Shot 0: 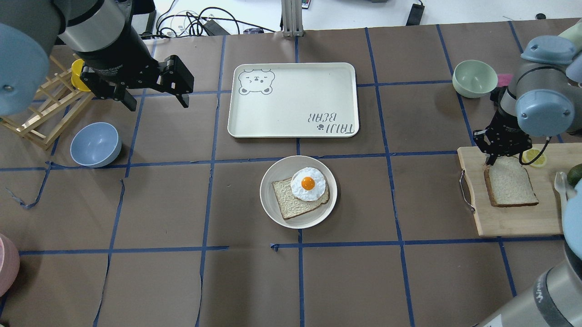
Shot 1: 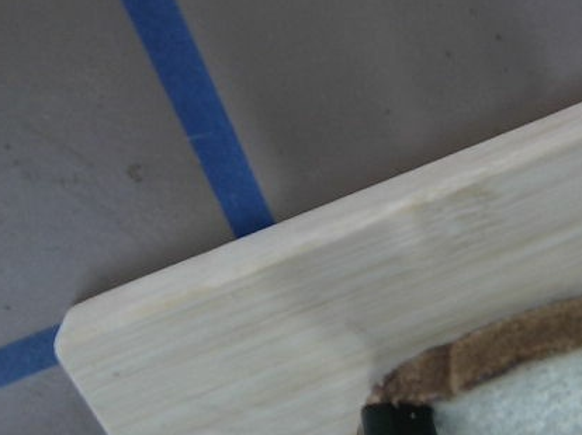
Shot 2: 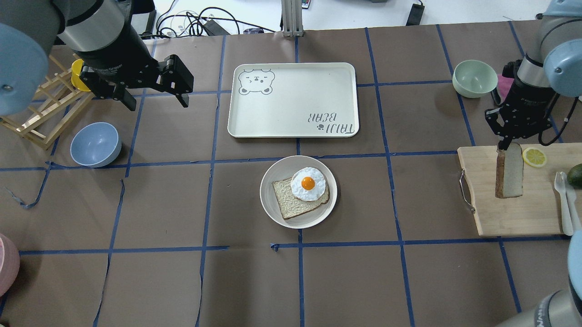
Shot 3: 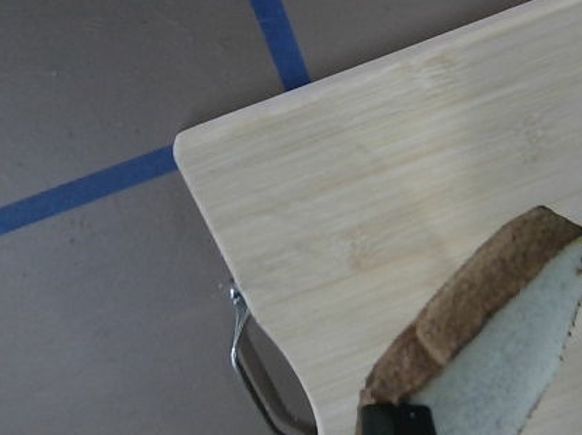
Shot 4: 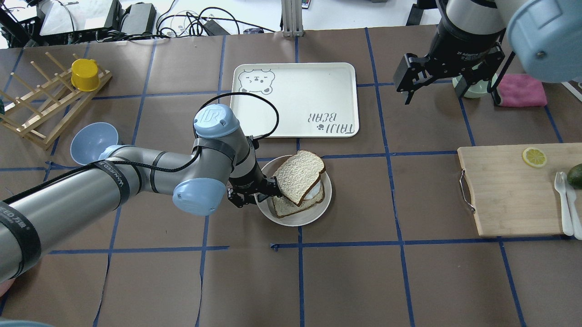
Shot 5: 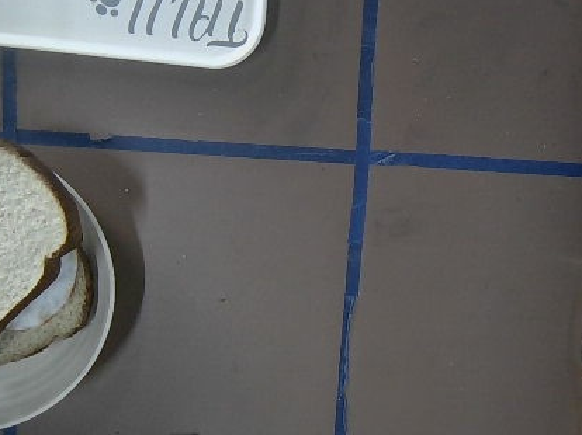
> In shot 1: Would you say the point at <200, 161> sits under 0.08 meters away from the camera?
no
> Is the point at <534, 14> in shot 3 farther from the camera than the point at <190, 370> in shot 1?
yes
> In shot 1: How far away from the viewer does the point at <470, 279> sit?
approximately 0.15 meters
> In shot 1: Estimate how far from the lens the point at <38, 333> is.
approximately 0.16 meters
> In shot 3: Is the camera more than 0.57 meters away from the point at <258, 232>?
no
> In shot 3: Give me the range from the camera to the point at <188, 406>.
approximately 0.30 meters
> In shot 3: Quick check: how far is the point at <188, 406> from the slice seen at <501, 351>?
approximately 0.17 meters
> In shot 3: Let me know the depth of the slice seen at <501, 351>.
approximately 0.17 meters
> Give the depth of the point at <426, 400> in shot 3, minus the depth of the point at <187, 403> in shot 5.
-0.34 meters
